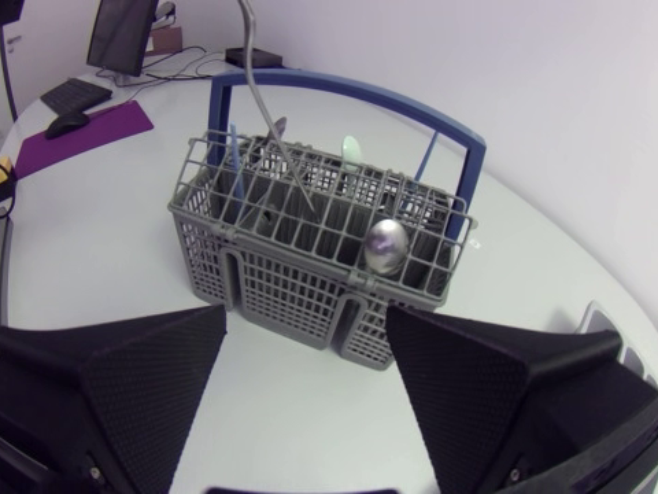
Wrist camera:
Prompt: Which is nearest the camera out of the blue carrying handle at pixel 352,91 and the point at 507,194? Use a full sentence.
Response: Between the blue carrying handle at pixel 352,91 and the point at 507,194, the one more in the foreground is the blue carrying handle at pixel 352,91.

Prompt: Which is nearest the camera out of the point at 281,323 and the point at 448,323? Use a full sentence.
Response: Between the point at 281,323 and the point at 448,323, the one more in the foreground is the point at 448,323.

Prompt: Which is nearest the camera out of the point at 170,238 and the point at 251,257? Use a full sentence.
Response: Between the point at 170,238 and the point at 251,257, the one more in the foreground is the point at 251,257.

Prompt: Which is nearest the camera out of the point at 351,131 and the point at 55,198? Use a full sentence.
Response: Between the point at 351,131 and the point at 55,198, the one more in the foreground is the point at 55,198.

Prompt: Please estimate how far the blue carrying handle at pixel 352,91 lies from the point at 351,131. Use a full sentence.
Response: Measured point to point, the blue carrying handle at pixel 352,91 and the point at 351,131 are 19.6 inches apart.

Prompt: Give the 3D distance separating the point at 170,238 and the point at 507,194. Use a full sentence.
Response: distance from the point at 170,238 to the point at 507,194 is roughly 24.8 inches

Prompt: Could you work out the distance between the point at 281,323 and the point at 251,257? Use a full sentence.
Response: The vector from the point at 281,323 to the point at 251,257 has a length of 3.2 inches.

